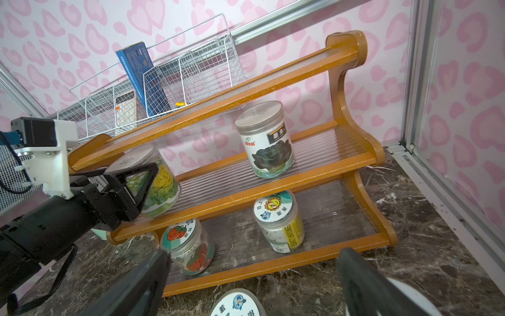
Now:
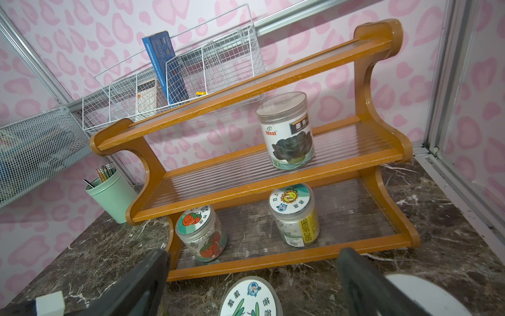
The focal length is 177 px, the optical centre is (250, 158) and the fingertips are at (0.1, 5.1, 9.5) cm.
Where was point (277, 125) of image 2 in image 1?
[256, 136]
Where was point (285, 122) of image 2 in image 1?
[263, 133]
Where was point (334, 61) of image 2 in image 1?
[306, 72]
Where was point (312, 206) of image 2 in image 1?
[295, 211]
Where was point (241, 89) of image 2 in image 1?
[218, 101]
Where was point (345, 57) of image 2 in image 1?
[315, 68]
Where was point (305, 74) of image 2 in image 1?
[278, 85]
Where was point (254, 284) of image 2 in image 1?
[239, 297]
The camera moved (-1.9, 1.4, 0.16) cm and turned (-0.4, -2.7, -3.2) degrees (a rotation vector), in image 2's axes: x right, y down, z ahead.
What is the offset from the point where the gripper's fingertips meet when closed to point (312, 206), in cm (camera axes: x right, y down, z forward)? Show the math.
In image 1: (295, 211)
Lens distortion: small
Corrected for the turn = (295, 211) rotated by (0.4, 2.7, 3.2) degrees = (301, 213)
Disparity in x = 301 - 312 = -11 px
Pixels from centre = 301 - 250 = 51 px
Depth = (focal length * move right - pixels from centre * move ahead) / disparity = (177 * (-1.9) - 51 * 0.16) / (-11) = (-336.3 - 8.16) / (-11) = -344.46 / (-11) = 31.3 cm
Right of the camera ≈ 10.9 cm
Down from the camera ≈ 7.8 cm
Offset = (right, down, depth) - fingertips = (10.9, 7.8, 31.3) - (0.1, 5.1, 9.5) = (10.8, 2.7, 21.8) cm
Between the fingers? no
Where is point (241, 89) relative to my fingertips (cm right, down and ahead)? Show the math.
In image 1: (218, 101)
Lens distortion: small
Corrected for the turn = (218, 101) rotated by (0.4, 2.7, 3.2) degrees = (230, 99)
Disparity in x = 230 - 241 = -11 px
Pixels from centre = 230 - 250 = -20 px
Depth = (focal length * move right - pixels from centre * move ahead) / disparity = (177 * (-1.9) - (-20) * 0.16) / (-11) = (-336.3 - (-3.2)) / (-11) = -333.1 / (-11) = 30.3 cm
Right of the camera ≈ -1.7 cm
Down from the camera ≈ -11.1 cm
Offset = (right, down, depth) - fingertips = (-1.7, -11.1, 30.3) - (0.1, 5.1, 9.5) = (-1.8, -16.2, 20.8) cm
Between the fingers? no
